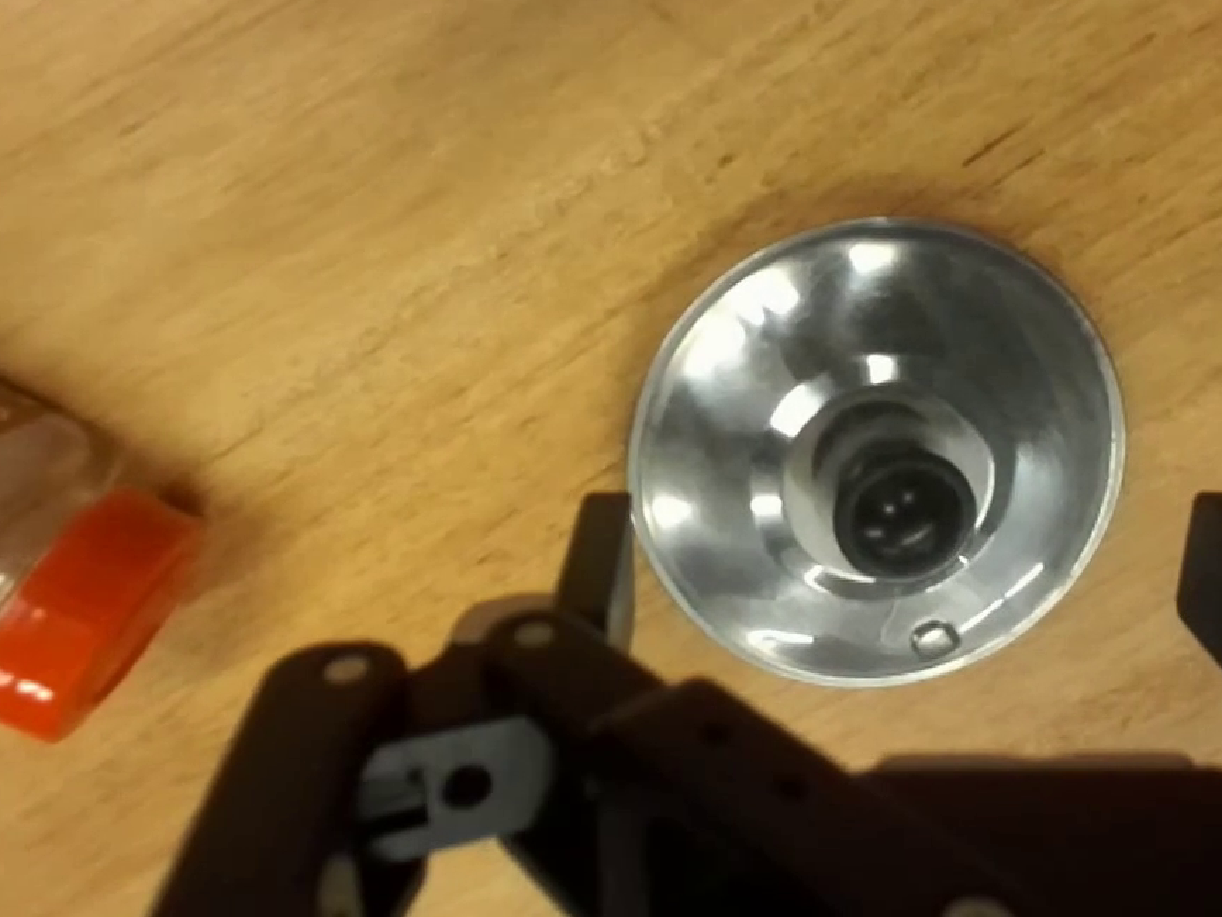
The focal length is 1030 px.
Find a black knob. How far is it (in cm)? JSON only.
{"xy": [905, 506], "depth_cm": 17.8}
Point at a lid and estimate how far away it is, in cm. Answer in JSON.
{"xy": [874, 447], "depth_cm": 18.2}
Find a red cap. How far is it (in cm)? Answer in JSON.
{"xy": [80, 619], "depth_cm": 16.6}
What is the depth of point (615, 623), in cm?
12.8
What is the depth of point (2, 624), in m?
0.16
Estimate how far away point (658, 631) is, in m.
0.22
